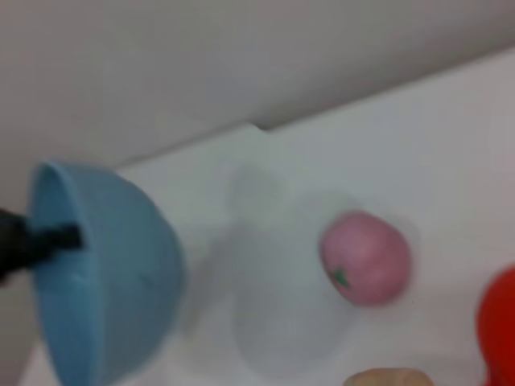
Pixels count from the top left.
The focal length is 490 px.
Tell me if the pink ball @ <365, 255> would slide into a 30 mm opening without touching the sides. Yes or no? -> No
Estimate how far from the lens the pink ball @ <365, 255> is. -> The pink ball @ <365, 255> is at a depth of 30.8 cm.
